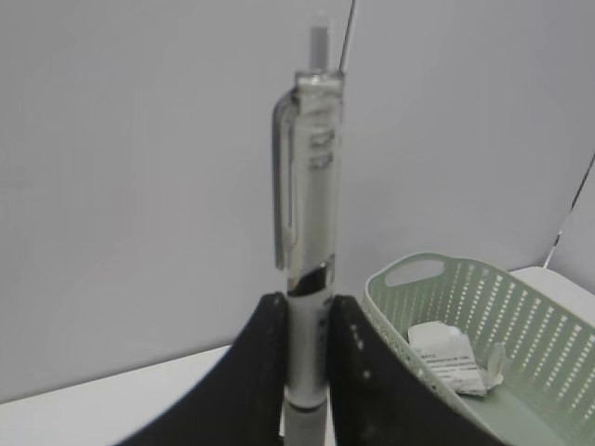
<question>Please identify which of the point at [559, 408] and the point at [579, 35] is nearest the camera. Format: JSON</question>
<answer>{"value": "point at [559, 408]"}</answer>
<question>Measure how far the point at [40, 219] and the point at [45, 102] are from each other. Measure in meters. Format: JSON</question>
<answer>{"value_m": 0.07}</answer>
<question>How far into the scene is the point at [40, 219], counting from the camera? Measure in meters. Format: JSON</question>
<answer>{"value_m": 0.26}</answer>
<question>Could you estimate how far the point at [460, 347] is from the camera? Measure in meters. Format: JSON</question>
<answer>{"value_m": 0.38}</answer>
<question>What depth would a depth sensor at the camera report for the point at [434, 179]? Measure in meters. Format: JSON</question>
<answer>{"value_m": 0.43}</answer>
